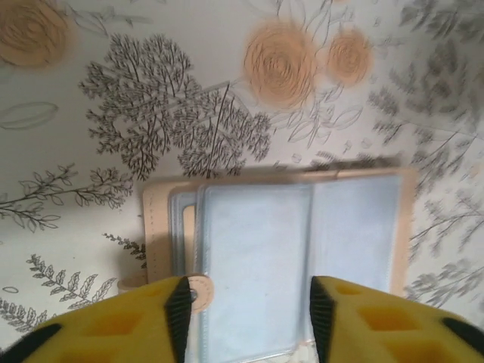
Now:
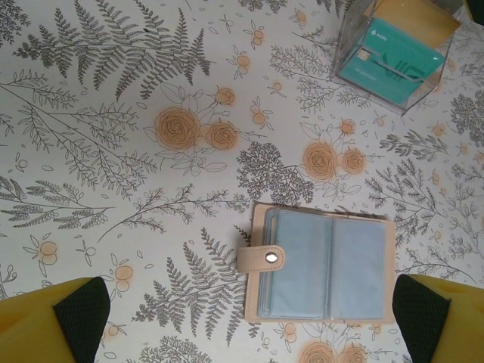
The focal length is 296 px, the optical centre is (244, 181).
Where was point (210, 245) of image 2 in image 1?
[59, 284]
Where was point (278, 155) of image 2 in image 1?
[186, 64]
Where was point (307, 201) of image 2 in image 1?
[258, 156]
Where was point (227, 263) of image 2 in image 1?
hidden
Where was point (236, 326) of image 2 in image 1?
out of view
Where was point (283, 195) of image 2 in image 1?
[207, 153]
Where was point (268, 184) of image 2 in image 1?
[170, 136]
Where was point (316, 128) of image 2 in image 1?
out of view
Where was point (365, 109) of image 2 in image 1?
out of view
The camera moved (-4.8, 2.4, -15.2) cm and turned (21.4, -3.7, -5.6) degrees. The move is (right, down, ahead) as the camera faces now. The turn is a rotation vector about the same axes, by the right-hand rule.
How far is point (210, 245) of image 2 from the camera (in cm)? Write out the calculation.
Same point in image 1: (59, 284)
Lens distortion: small
Corrected for the turn = (59, 284) rotated by (-21.4, 3.7, 5.6) degrees = (32, 402)
Parallax in x = 32 − 210 = -178 px
Pixels from centre = 32 − 244 = -212 px
Depth = (focal length × move right − pixels from centre × move ahead) ÷ parallax = (296 × (-4.8) − (-212) × (-15.2)) ÷ (-178) = (-1420.8 − 3222.4) ÷ (-178) = -4643.2 ÷ (-178) = 26.1 cm
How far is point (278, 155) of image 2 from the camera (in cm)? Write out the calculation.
Same point in image 1: (186, 64)
Lens distortion: small
Corrected for the turn = (186, 64) rotated by (-21.4, 3.7, 5.6) degrees = (215, 177)
Parallax in x = 215 − 278 = -63 px
Pixels from centre = 215 − 244 = -29 px
Depth = (focal length × move right − pixels from centre × move ahead) ÷ parallax = (296 × (-4.8) − (-29) × (-15.2)) ÷ (-63) = (-1420.8 − 440.8) ÷ (-63) = -1861.6 ÷ (-63) = 29.5 cm
